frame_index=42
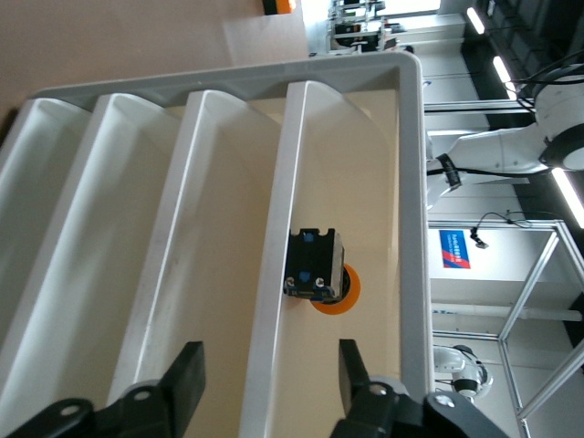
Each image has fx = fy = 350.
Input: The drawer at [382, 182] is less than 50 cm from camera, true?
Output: yes
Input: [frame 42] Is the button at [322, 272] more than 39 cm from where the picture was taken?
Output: no
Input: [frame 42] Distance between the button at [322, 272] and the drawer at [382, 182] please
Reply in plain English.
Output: 10 cm
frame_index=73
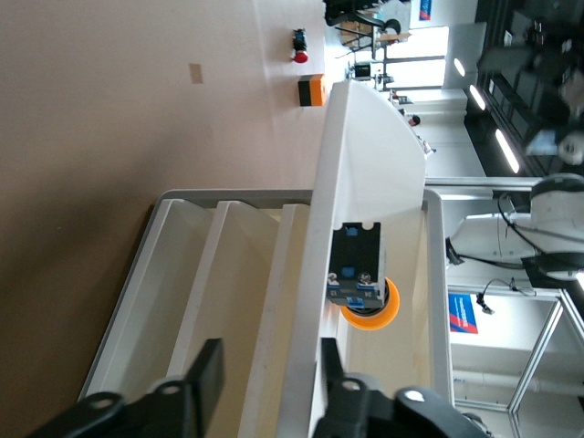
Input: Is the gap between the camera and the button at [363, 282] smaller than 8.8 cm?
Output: no
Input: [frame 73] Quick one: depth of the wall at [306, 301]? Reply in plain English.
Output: Estimated at 16 cm.
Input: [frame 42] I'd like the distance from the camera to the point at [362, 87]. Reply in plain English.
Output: The point at [362, 87] sits about 22 cm away.
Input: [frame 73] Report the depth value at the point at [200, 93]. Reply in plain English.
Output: About 47 cm.
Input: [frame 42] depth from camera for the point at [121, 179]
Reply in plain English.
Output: About 24 cm from the camera.
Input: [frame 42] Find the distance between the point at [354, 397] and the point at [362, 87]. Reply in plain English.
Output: approx 17 cm
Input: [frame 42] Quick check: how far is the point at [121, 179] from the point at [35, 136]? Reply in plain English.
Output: It's about 8 cm.
